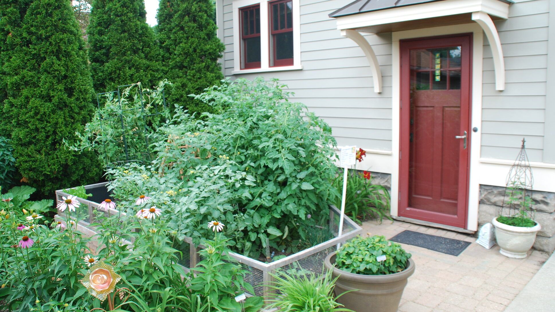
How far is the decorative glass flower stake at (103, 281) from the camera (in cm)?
226.2
